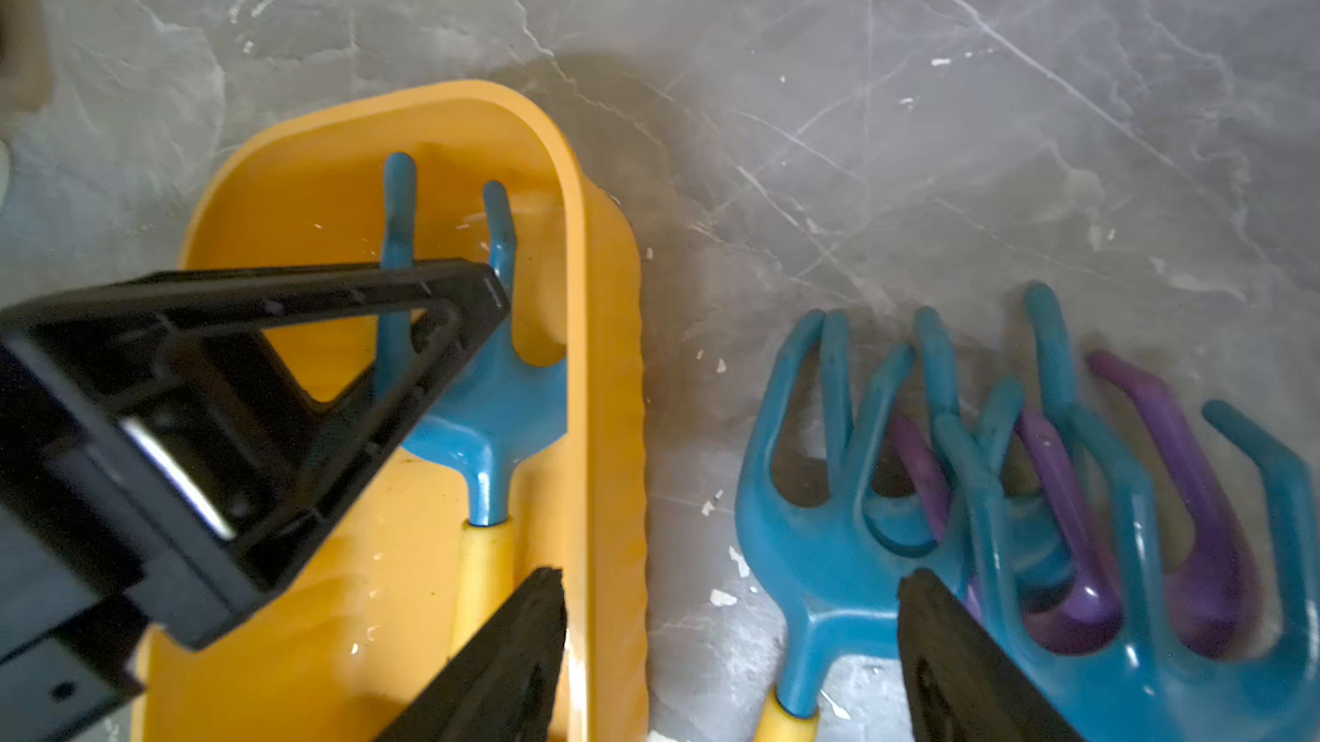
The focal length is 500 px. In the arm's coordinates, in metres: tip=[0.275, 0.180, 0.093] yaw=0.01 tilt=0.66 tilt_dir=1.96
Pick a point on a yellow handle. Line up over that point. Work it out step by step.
Yellow handle: at (489, 544)
Going straight down, the gripper lands at: (777, 514)
Offset right in the picture ≈ -0.103 m
Offset up in the picture ≈ -0.016 m
Picture right, in the arm's axes = (cos(yaw), sin(yaw)) = (cos(0.01), sin(0.01)) = (1.000, 0.010)
Picture up, in the arm's axes = (-sin(yaw), cos(yaw)) = (-0.010, 1.000)
Move = offset right * picture right + offset up * picture up = -0.103 * (1.000, 0.010) + (-0.016) * (-0.010, 1.000) = (-0.103, -0.017) m
New position = tip + move = (0.275, 0.180) + (-0.103, -0.017) = (0.172, 0.163) m
Length of the move = sqrt((-0.103)^2 + (-0.017)^2) = 0.104 m
Already lined up (within 0.02 m)? 0.104 >= 0.02, so no
